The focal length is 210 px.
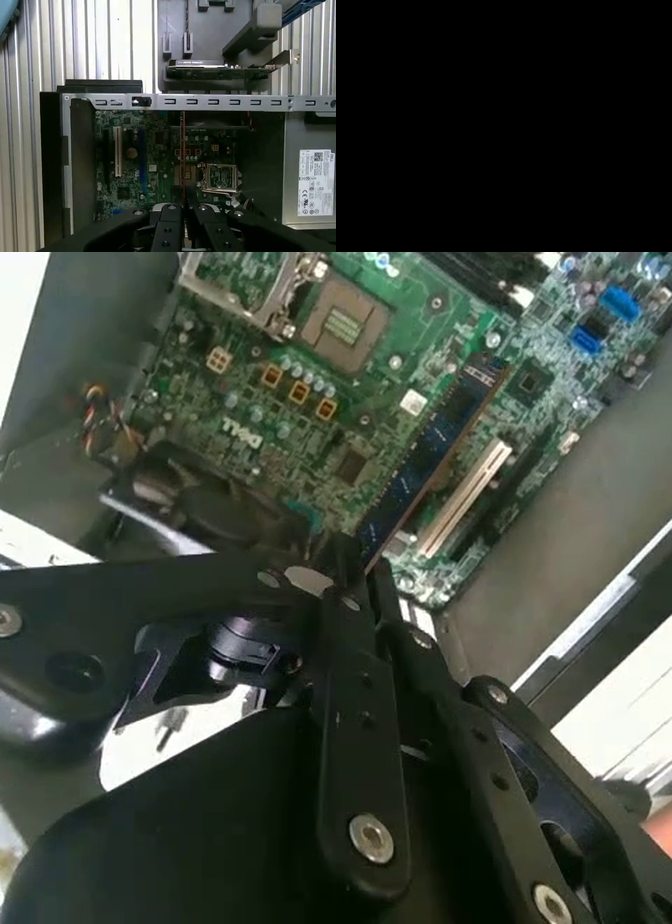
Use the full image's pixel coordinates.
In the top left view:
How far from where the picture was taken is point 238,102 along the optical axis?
212mm

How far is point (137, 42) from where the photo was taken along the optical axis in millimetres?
368

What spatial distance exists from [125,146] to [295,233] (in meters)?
0.309

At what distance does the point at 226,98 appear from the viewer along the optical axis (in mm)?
212

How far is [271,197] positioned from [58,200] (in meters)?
0.250

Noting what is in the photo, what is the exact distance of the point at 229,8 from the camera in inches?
14.28

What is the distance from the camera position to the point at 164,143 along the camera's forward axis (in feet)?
1.218

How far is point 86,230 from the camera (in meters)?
0.087

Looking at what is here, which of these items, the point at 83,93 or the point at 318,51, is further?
the point at 318,51

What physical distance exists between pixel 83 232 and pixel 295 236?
0.086 m

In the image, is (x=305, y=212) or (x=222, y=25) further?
(x=222, y=25)

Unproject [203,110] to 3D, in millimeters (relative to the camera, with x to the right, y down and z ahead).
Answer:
(36, -18, 212)

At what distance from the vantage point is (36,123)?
14.40 inches

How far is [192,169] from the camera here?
372mm

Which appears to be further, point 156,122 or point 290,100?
point 156,122

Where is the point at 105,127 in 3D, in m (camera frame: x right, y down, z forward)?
(-0.111, -0.002, 0.363)

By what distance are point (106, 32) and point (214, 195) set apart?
351 mm
